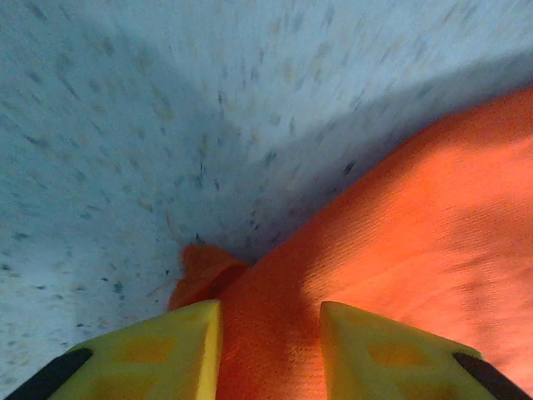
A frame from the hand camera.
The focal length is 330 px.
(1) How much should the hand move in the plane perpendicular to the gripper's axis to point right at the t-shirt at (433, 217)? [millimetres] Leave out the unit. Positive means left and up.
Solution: -58, +14
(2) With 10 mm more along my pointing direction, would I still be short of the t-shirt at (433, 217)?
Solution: yes
